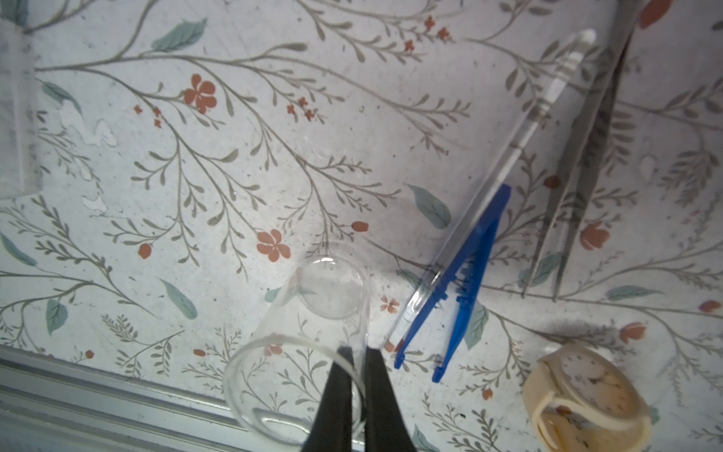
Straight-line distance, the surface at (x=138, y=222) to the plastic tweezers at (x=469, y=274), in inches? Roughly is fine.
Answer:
Best guess: 7 inches.
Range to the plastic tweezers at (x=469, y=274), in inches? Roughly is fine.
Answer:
Its depth is about 5 inches.
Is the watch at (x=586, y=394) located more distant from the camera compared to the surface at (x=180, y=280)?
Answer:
No
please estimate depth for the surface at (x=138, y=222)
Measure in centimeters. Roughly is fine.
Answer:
Around 14 centimeters.
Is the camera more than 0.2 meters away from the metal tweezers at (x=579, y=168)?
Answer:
No
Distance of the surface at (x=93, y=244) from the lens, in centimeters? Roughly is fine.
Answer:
About 15 centimeters from the camera.
